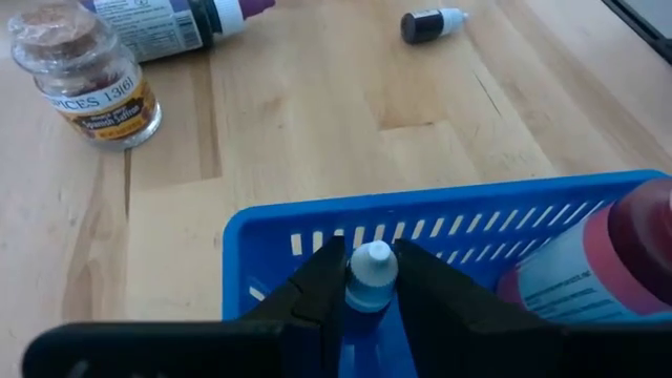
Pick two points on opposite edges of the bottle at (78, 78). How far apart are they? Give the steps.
Real span ~ 3.8 cm
Opposite edges: (51, 102), (120, 44)
Span in the image = sqrt((120 - 51)**2 + (102 - 44)**2) = 90 px
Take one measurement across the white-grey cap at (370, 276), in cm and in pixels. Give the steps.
Real span ~ 1.2 cm
Opposite edges: (352, 273), (395, 280)
Span in the image = sqrt((395 - 352)**2 + (280 - 273)**2) = 44 px
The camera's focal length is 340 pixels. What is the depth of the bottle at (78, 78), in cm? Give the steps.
Depth = focal length * real span / span in the image = 340 * 3.8 / 90 = 14.4 cm
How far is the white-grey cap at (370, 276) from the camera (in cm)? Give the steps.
Depth = focal length * real span / span in the image = 340 * 1.2 / 44 = 9.3 cm
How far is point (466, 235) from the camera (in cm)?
12.5
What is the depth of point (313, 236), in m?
0.11
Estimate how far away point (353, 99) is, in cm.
20.4
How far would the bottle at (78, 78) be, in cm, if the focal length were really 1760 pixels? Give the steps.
Depth = focal length * real span / span in the image = 1760 * 3.8 / 90 = 74.3 cm
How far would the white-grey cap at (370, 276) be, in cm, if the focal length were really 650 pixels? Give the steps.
Depth = focal length * real span / span in the image = 650 * 1.2 / 44 = 17.7 cm
